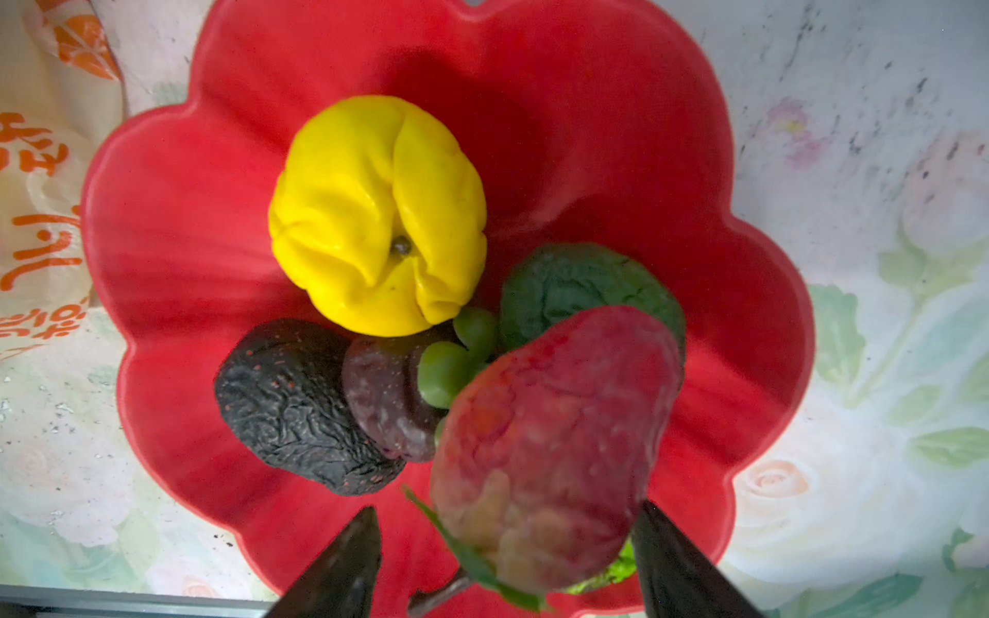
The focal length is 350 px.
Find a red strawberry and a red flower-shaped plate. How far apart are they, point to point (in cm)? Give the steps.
Red strawberry: pixel (547, 451), depth ≈ 7.2 cm
Red flower-shaped plate: pixel (575, 95), depth ≈ 10.7 cm
Difference across the image ≈ 9.2 cm
Depth difference = 10.7 - 7.2 = 3.5 cm
Straight-line distance = √(difference across the image² + depth difference²) = √(9.2² + 3.5²) = 9.8 cm
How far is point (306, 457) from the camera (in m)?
0.14
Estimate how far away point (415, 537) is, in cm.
18.7
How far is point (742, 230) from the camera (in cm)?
10.1
